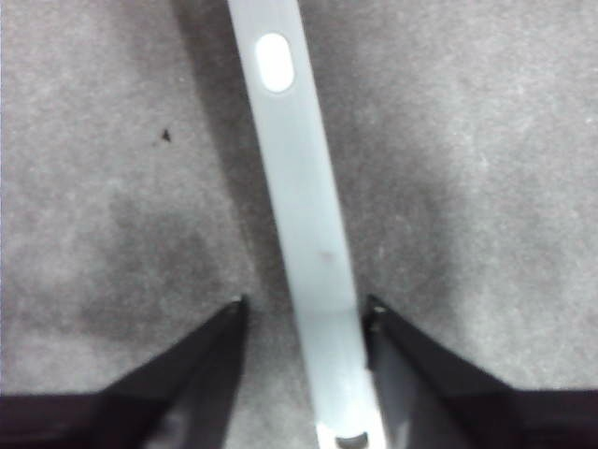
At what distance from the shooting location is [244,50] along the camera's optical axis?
0.116m

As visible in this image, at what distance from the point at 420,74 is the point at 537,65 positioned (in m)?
0.041

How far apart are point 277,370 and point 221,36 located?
4.24 inches

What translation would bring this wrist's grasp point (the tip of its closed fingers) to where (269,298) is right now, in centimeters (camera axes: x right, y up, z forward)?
(-1.2, 0.3, 0.2)

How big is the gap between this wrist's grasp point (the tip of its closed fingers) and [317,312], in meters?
0.015

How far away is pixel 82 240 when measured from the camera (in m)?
0.132

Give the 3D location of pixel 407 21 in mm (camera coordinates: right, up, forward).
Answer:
(34, 67, 141)

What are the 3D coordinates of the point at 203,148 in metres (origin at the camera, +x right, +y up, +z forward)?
(-0.033, 0.024, 0.135)

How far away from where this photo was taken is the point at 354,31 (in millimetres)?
139

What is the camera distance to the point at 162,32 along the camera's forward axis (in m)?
0.135

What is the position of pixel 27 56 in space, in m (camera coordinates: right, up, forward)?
(-0.087, 0.052, 0.132)

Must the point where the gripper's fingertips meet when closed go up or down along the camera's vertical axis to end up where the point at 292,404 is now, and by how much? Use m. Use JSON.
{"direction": "down", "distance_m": 0.030}

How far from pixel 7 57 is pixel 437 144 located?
139 mm

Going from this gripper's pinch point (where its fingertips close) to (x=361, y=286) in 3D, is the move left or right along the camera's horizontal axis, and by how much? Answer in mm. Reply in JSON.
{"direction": "right", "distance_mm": 18}

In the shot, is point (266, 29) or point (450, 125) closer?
point (266, 29)

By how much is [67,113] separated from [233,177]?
0.178ft

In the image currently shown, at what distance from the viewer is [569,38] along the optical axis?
145 millimetres

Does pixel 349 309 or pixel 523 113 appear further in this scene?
pixel 523 113

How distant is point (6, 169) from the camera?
131 mm

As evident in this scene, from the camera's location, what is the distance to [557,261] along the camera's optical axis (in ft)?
0.466

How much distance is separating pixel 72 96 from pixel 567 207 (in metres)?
0.164

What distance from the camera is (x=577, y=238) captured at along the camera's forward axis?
0.468ft

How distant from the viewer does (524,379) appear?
14.0cm

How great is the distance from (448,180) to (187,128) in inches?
3.38
